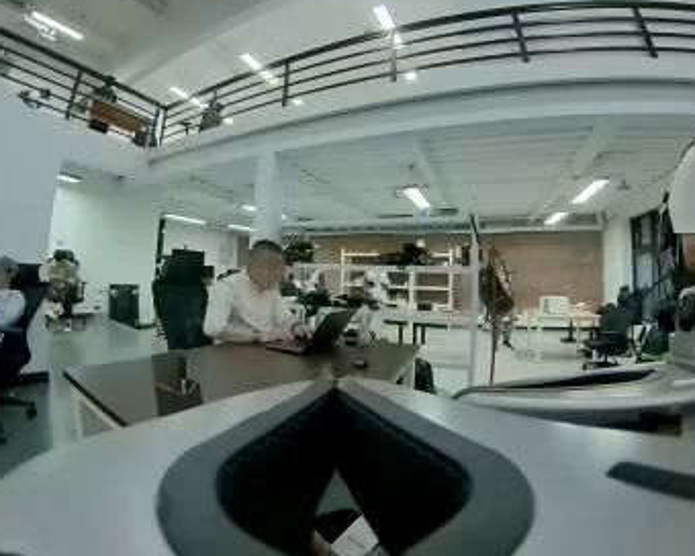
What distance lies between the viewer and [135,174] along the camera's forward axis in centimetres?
385.8

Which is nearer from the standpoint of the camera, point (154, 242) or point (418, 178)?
point (418, 178)

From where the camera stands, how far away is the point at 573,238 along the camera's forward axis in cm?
553.5

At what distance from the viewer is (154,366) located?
1.959ft

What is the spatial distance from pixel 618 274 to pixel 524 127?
512.0cm

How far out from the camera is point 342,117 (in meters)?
2.68

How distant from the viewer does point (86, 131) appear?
3.04 meters

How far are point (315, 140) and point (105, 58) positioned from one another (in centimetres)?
636.9

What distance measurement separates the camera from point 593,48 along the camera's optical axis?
74.40 inches

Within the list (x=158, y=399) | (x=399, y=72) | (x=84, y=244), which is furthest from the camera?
(x=84, y=244)

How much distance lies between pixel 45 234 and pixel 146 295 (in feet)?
11.78

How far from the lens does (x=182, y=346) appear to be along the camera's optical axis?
170.3cm

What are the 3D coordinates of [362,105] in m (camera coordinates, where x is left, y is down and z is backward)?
(-0.149, -1.549, -2.511)

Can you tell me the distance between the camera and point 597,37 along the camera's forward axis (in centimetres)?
188.8

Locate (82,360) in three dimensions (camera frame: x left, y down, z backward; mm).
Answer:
(2731, 959, -2626)

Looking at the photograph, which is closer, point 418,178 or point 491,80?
point 491,80

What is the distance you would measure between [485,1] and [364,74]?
1587 mm

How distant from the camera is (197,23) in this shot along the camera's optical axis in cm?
368.7

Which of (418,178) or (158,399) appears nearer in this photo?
(158,399)

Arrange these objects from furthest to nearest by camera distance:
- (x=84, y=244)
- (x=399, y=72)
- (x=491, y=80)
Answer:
(x=84, y=244)
(x=399, y=72)
(x=491, y=80)

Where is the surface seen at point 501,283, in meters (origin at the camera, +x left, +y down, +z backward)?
(-1.405, 0.072, -2.691)

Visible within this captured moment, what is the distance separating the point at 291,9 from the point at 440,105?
414.9 cm

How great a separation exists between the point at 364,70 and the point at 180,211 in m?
4.41
